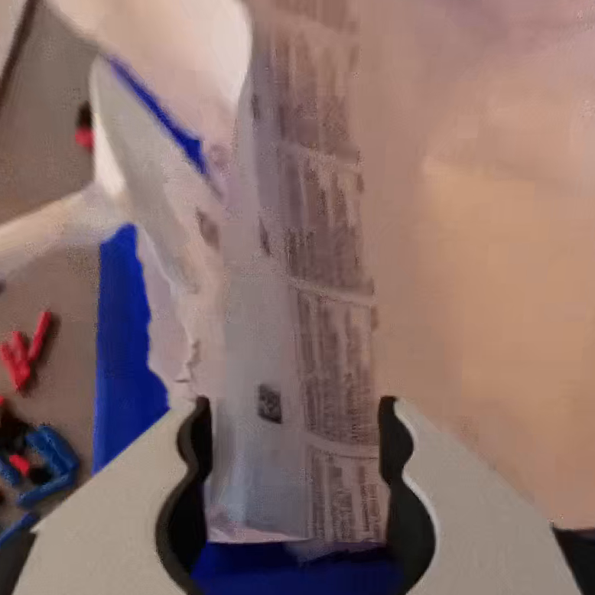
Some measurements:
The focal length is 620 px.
1. how much farther is pixel (434,80) compared to the printed paper bag seen at (308,288)
I'd say 6.8 cm.
2. What distance separates pixel (466,472) from the camera?
Looks like 10.2 cm.
3. What distance separates pixel (116,348) from the camera?
Depth: 16.4 cm.
4. How much farther away does pixel (553,33) sit than pixel (203,216)?
By about 15.2 cm.
5. Depth of pixel (385,399) from the viewer?
Approximately 13.7 cm.
